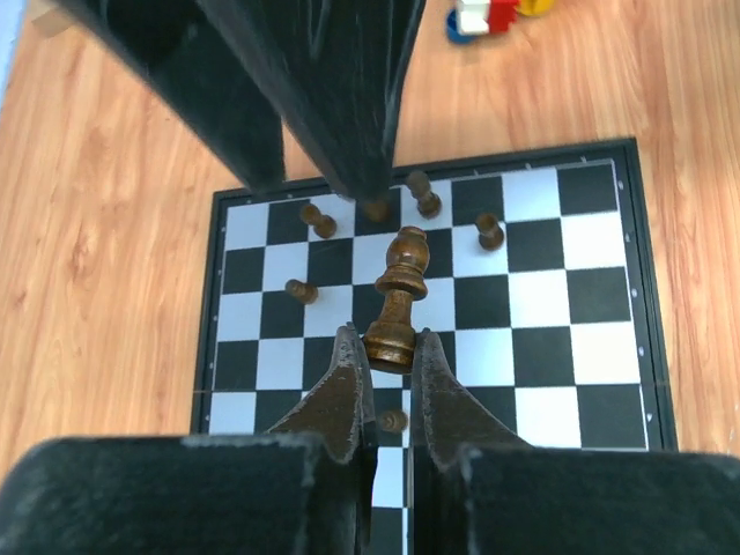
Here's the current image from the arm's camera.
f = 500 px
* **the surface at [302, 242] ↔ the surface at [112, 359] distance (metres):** 0.199
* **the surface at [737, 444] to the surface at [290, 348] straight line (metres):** 0.283
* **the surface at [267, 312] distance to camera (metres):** 0.369
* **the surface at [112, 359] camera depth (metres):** 0.430
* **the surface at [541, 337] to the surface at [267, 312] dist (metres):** 0.192
